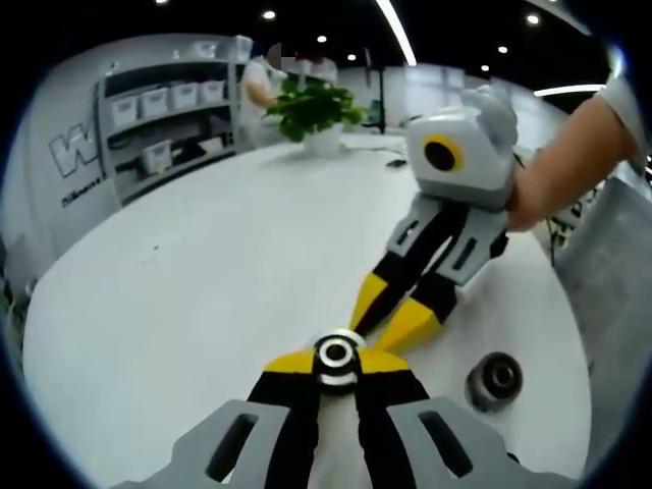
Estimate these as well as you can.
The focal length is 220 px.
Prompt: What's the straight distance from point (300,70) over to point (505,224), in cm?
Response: 373.8 centimetres

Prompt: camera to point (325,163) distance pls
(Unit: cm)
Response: 63.0 centimetres

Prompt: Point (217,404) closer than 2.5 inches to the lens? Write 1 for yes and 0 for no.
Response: 0

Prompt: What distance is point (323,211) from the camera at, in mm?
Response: 330 millimetres

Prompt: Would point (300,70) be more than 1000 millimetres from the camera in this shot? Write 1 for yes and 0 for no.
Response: 1

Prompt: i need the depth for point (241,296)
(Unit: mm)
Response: 187 millimetres

